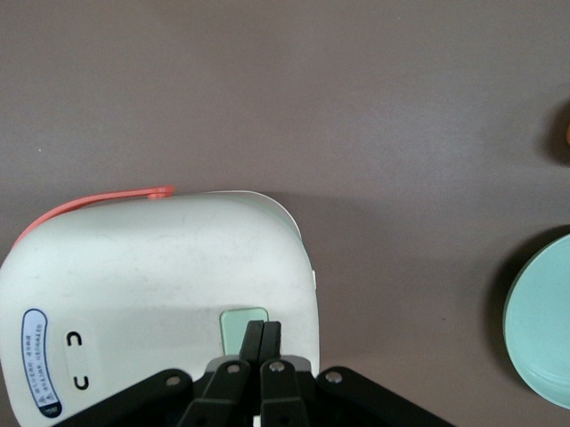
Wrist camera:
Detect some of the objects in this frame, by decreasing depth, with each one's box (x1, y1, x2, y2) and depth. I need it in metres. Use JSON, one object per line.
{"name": "mint green plate", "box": [503, 236, 570, 408], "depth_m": 0.359}
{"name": "white toy bread machine", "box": [0, 187, 319, 427], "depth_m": 0.182}

